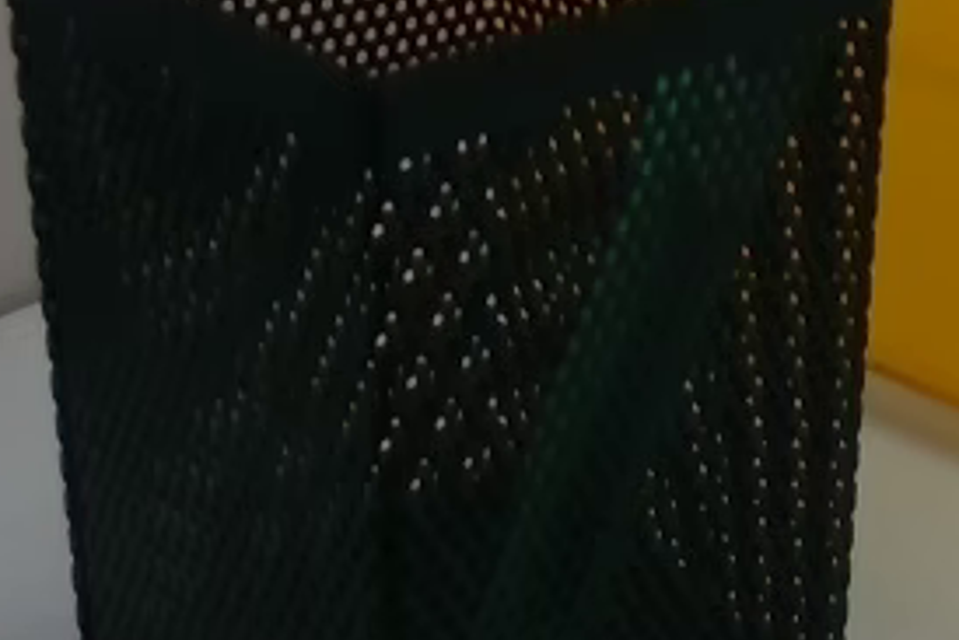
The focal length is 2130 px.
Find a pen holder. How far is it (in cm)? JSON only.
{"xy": [428, 197], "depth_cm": 19.8}
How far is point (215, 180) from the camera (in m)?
0.214
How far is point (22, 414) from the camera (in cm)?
34.8
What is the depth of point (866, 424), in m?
0.348
